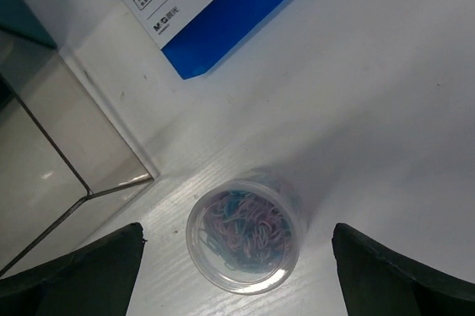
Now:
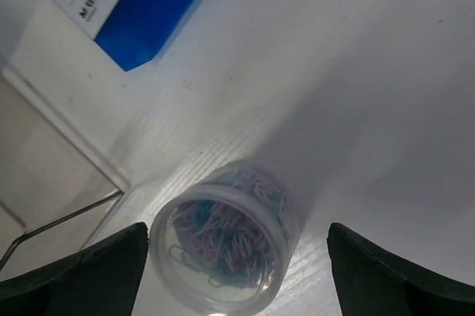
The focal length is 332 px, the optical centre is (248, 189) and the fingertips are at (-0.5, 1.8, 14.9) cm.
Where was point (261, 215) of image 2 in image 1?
[287, 210]
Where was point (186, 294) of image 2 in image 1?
[206, 271]
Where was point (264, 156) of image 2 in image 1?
[284, 167]
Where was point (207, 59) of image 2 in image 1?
[250, 81]
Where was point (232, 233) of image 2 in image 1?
[253, 225]
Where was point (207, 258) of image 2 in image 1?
[231, 242]
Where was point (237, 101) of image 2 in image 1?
[270, 119]
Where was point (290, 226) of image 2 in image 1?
[300, 227]
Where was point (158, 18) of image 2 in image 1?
[217, 42]
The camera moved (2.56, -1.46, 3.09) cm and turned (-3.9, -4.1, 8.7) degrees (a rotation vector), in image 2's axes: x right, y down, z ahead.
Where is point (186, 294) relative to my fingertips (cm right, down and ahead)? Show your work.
Same point in image 1: (206, 271)
Lens distortion: small
Without the rotation = (206, 271) rotated by (3.9, 4.1, -8.7) degrees = (241, 251)
Shift in x = 241 − 186 = 55 px
Pixels from centre = 241 − 248 = -7 px
Depth = (focal length × move right − pixels from centre × move ahead) ÷ shift = (332 × 2.56 − (-7) × 3.09) ÷ 55 = (849.92 − (-21.63)) ÷ 55 = 871.55 ÷ 55 = 15.8 cm
Right of the camera = (x − centre x) × depth ÷ focal length = (186 − 248) × 15.8 ÷ 332 = -3.0 cm
Down from the camera = (y − centre y) × depth ÷ focal length = (294 − 189) × 15.8 ÷ 332 = 5.0 cm
Offset = (right, down, depth) − fingertips = (-3.0, 5.0, 15.8) − (-0.5, 1.8, 14.9) = (-2.5, 3.2, 0.9) cm
Between the fingers? no
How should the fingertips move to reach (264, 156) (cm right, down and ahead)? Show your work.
Same point in image 1: (284, 167)
Lens distortion: small
Without the rotation = (284, 167) rotated by (3.9, 4.1, -8.7) degrees = (303, 137)
Shift in x = 303 − 264 = 39 px
Pixels from centre = 303 − 248 = 55 px
Depth = (focal length × move right − pixels from centre × move ahead) ÷ shift = (332 × 2.56 − 55 × 3.09) ÷ 39 = (849.92 − 169.95) ÷ 39 = 679.97 ÷ 39 = 17.4 cm
Right of the camera = (x − centre x) × depth ÷ focal length = (264 − 248) × 17.4 ÷ 332 = 0.8 cm
Down from the camera = (y − centre y) × depth ÷ focal length = (156 − 189) × 17.4 ÷ 332 = -1.7 cm
Offset = (right, down, depth) − fingertips = (0.8, -1.7, 17.4) − (-0.5, 1.8, 14.9) = (1.3, -3.5, 2.5) cm
Between the fingers? no
